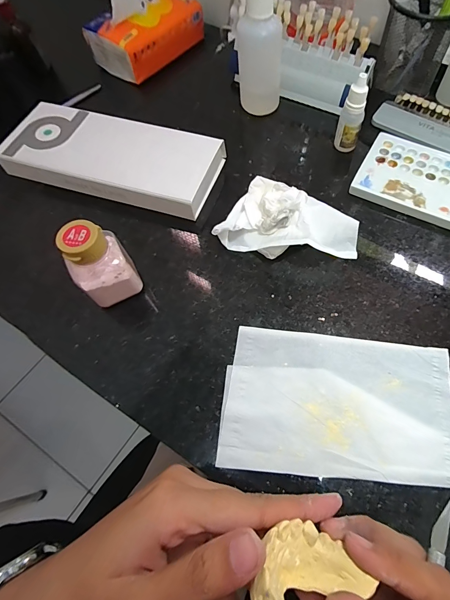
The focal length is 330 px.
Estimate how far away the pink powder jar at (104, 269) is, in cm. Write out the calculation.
Edge pixels: (75, 220), (117, 303)
Real size ≈ 7.5 cm
Size in the image = √((117 − 75)² + (303 − 220)²) = 93 px
Distance from the camera = focal length × real size ÷ size in the image = 330 × 7.5 ÷ 93 = 26.6 cm
